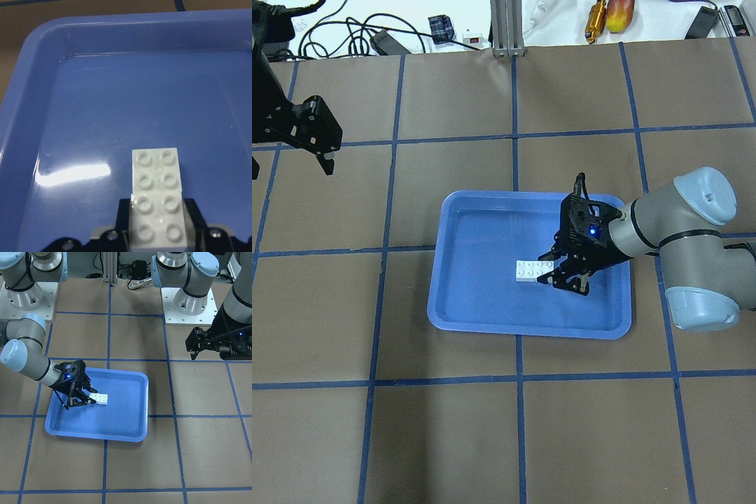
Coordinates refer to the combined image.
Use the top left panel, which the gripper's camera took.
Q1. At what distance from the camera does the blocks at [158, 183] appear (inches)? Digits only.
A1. 6.3

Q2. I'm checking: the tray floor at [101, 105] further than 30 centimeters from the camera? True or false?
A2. False

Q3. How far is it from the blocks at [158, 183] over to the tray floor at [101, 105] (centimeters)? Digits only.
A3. 9.6

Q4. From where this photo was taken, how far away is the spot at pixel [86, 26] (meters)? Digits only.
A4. 0.238

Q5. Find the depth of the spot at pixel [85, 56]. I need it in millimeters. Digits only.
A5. 257

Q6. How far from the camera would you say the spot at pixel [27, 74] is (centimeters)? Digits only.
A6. 21.0

